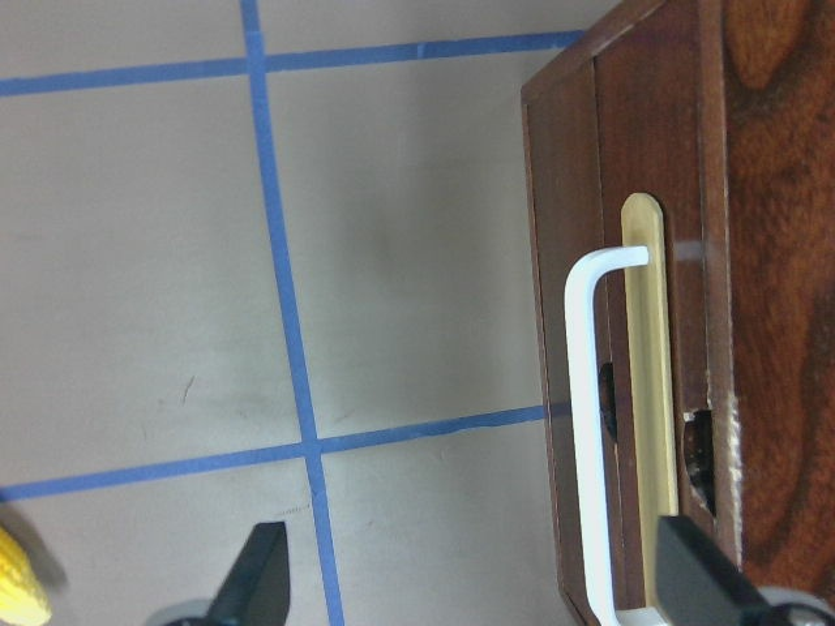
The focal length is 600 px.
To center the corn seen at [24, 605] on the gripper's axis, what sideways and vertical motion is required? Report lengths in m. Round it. left: 0.26 m; down: 0.14 m
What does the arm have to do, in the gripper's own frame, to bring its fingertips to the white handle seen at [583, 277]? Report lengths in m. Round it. right: 0.05 m; up: 0.06 m; forward: 0.08 m
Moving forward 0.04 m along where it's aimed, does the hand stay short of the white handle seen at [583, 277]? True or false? true
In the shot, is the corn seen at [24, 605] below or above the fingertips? below
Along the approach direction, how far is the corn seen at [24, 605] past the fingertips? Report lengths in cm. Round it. ~19 cm
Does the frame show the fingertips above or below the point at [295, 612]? above
